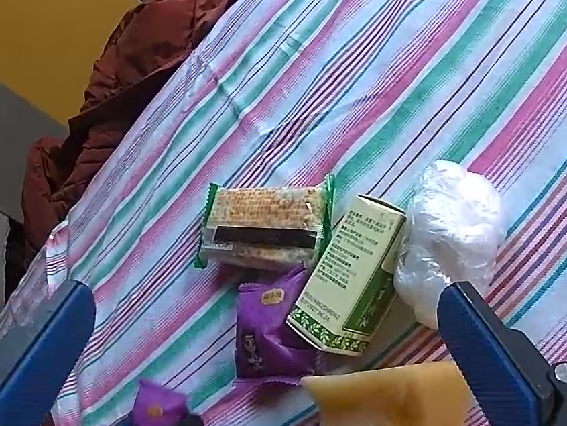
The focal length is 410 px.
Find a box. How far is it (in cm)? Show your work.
Position in the image: (343, 302)
Edge pixels: (318, 348), (396, 206)
Size in the image = √((396 - 318)² + (348 - 206)²) = 162 px
Real size ≈ 7.2 cm
Depth = focal length × real size / size in the image = 410 × 7.2 / 162 = 18.2 cm
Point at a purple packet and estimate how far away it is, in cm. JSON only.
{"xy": [269, 351], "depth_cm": 19.2}
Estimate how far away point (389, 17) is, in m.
0.27
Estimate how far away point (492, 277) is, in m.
0.15
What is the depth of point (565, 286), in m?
0.13
